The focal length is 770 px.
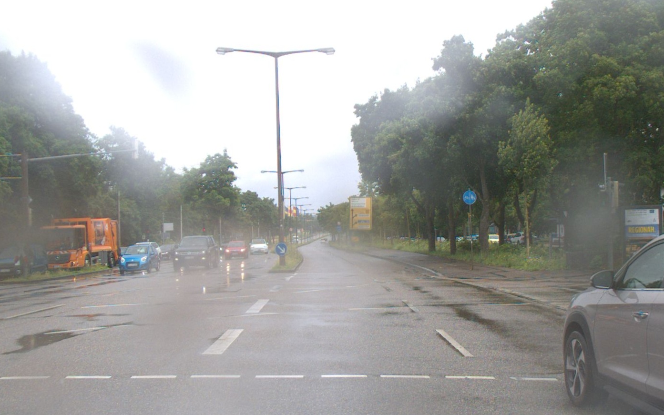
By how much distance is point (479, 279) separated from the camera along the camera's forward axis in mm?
27863

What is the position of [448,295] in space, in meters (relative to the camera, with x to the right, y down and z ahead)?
(2.96, 2.13, 19.37)

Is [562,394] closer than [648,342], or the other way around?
[648,342]

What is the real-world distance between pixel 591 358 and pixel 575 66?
114 ft

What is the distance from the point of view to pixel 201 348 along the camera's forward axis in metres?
10.3

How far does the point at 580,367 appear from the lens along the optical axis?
7123 mm

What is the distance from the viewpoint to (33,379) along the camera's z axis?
828cm

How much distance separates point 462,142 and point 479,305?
25.8 metres

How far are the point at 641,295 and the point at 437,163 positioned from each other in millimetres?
37384

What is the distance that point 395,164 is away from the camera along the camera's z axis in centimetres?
5237

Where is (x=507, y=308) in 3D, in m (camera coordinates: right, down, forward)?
(3.60, 1.97, 15.67)

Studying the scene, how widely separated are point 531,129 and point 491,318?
21.6m

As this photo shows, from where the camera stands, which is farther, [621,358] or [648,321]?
[621,358]

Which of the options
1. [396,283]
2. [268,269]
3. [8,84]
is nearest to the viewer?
[396,283]

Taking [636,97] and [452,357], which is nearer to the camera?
[452,357]

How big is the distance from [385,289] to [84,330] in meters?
10.3

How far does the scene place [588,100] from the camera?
1724 inches

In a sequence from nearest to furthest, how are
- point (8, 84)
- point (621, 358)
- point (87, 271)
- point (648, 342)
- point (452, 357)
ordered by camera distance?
point (648, 342) → point (621, 358) → point (452, 357) → point (87, 271) → point (8, 84)

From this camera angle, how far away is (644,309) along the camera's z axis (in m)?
5.89

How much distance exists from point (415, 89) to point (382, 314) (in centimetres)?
4225

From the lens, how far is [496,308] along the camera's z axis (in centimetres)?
1564

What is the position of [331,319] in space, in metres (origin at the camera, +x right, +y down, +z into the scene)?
(-0.01, 1.92, 13.79)

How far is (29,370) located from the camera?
29.2ft
